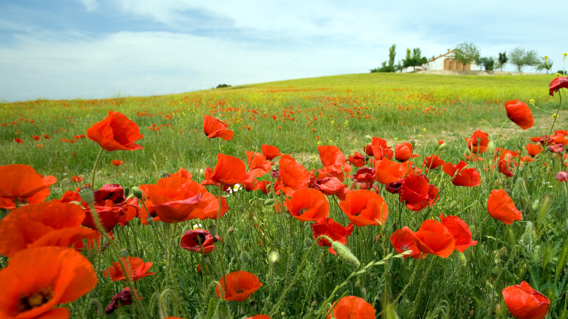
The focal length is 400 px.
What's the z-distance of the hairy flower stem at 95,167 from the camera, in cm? roughly 46.1 cm
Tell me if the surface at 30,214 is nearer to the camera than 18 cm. no
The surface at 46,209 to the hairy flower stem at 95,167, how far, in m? roughly 0.092 m
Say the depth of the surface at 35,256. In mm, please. roughly 307 mm
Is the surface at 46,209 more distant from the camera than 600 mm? no
